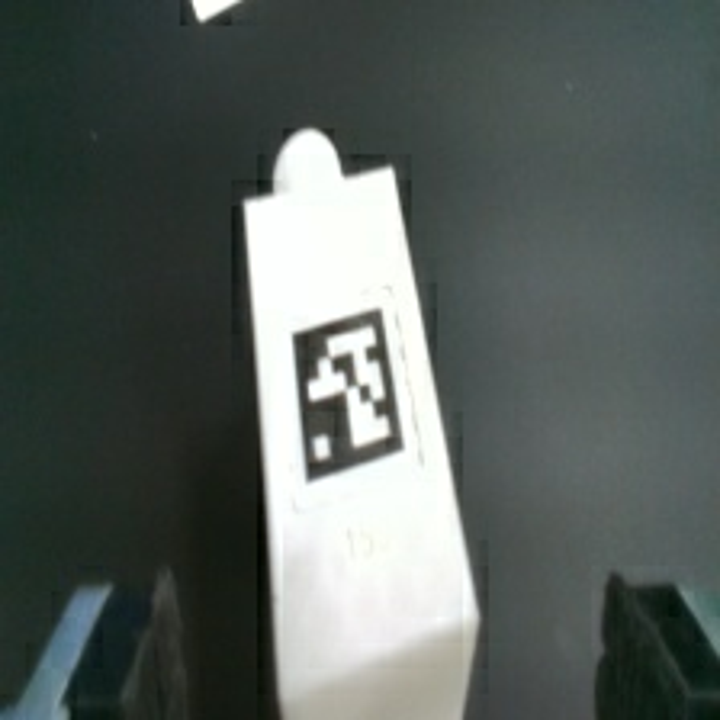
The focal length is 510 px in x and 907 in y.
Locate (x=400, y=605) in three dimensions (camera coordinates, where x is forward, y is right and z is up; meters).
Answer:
(0.090, 0.006, -0.025)

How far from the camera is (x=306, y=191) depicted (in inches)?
4.62

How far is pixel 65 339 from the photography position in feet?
0.470

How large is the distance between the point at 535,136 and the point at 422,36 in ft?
0.151

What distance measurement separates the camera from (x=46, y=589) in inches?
4.81

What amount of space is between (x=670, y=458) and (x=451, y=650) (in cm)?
8.3

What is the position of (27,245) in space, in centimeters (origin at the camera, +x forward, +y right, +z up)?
(15.2, -10.1, 1.8)

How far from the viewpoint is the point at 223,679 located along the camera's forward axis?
117 millimetres

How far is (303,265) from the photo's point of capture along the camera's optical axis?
111 mm

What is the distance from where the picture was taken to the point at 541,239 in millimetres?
160

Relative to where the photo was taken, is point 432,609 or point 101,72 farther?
point 101,72

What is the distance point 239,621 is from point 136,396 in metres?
0.047

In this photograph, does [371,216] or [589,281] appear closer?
[371,216]

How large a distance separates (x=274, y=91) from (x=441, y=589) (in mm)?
122

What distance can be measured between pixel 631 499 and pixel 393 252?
0.076m

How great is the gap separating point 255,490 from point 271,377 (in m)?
0.036

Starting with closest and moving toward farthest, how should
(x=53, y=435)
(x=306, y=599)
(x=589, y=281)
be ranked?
(x=306, y=599) → (x=53, y=435) → (x=589, y=281)

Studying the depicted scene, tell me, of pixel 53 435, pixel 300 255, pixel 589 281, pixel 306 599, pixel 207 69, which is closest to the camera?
pixel 306 599

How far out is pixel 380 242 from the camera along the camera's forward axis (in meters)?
0.114

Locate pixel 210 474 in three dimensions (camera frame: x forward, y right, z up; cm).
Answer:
(13.3, -4.0, -1.8)

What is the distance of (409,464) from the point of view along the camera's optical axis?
98 millimetres

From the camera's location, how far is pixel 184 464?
0.133 metres

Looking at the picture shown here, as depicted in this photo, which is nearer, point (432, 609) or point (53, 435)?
point (432, 609)
